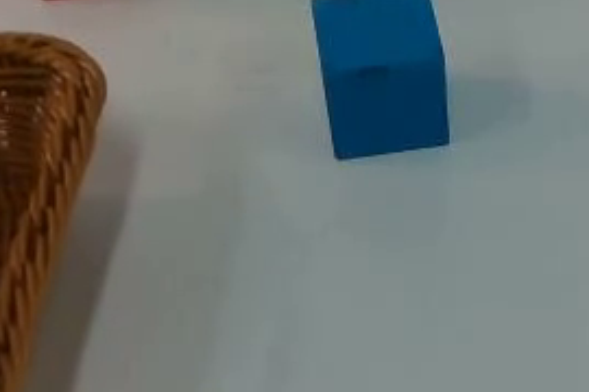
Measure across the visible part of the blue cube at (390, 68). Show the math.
Real span ≈ 4.9 cm
Endpoints: (321, 79), (444, 61)
Span in the image = √((444 - 321)² + (79 - 61)²) = 124 px
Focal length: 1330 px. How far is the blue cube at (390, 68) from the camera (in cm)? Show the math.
Depth = focal length · real span / span in the image = 1330 · 4.9 / 124 = 52.6 cm
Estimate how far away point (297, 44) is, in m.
0.62
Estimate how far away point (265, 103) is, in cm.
59.2
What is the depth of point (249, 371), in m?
0.49
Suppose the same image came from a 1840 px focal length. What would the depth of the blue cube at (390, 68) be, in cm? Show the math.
Depth = focal length · real span / span in the image = 1840 · 4.9 / 124 = 72.7 cm
